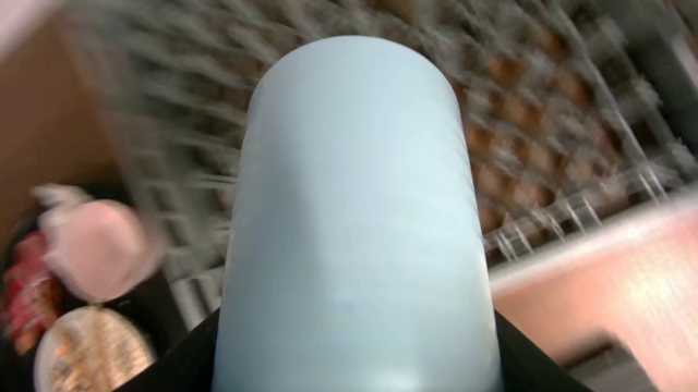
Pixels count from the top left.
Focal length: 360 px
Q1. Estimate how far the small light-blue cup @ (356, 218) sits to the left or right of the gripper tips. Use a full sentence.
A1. To line the gripper up with the small light-blue cup @ (356, 218), it needs to move 0.2 cm right.

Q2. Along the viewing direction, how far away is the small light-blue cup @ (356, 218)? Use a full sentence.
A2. The small light-blue cup @ (356, 218) sits 6.7 cm from the camera.

